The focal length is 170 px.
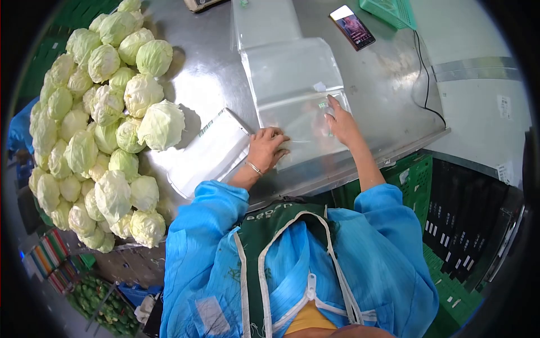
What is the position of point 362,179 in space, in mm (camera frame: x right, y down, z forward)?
(209, 20, 362)

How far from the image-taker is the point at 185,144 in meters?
0.49

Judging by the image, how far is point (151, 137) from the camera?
348 mm

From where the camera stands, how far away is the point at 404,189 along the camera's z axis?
638mm

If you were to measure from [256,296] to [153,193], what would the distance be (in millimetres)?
452

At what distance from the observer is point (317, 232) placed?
10.88 inches

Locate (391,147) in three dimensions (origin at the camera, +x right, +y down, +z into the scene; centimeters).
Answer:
(41.6, -7.8, 49.4)

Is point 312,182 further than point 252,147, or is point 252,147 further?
point 312,182

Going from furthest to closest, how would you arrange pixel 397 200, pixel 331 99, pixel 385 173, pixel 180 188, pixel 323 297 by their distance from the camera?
pixel 385 173 > pixel 180 188 > pixel 331 99 > pixel 397 200 > pixel 323 297

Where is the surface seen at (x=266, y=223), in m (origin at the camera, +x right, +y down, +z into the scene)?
(-0.010, 0.097, 0.308)

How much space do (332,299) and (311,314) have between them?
33 mm

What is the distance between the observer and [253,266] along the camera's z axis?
202 millimetres

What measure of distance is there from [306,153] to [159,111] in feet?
1.38

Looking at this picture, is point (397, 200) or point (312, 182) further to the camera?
point (312, 182)

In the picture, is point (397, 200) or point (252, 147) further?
point (252, 147)

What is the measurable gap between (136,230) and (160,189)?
167mm

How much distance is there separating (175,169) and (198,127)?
0.14m

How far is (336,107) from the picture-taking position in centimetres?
37.6

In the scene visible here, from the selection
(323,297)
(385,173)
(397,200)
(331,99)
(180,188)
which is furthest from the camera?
(385,173)

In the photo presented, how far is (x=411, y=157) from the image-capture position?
694mm

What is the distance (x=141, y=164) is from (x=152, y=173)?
59 mm

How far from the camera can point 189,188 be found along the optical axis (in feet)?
1.53

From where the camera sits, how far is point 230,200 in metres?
0.35
